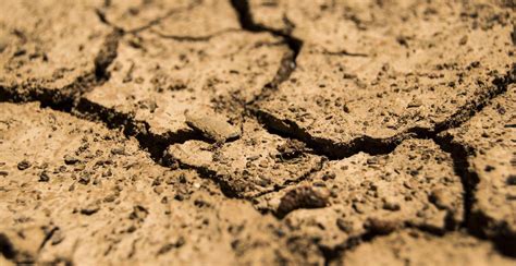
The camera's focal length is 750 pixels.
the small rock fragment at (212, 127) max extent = 30 mm
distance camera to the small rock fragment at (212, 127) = 392 mm
